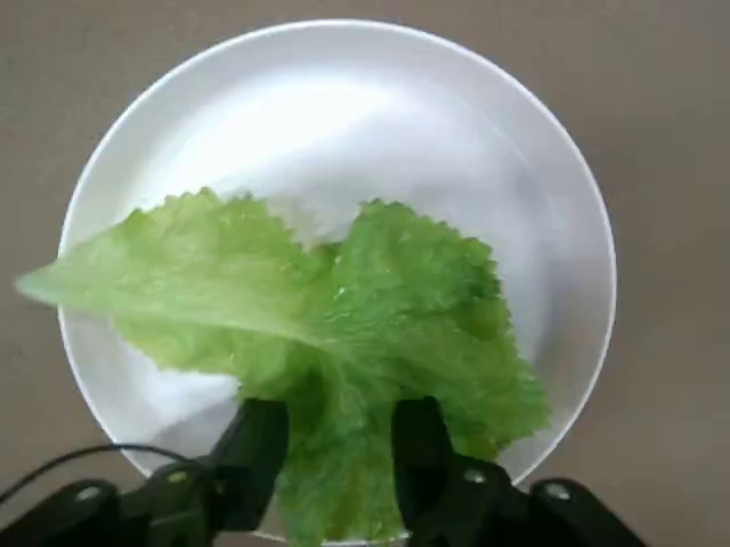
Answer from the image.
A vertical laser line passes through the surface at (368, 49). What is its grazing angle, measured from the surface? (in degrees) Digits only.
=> 47
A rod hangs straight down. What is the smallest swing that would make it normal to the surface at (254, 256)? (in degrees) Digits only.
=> 21
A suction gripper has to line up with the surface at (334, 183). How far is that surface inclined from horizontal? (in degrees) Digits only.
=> 3
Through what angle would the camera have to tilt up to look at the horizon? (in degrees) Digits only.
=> 75
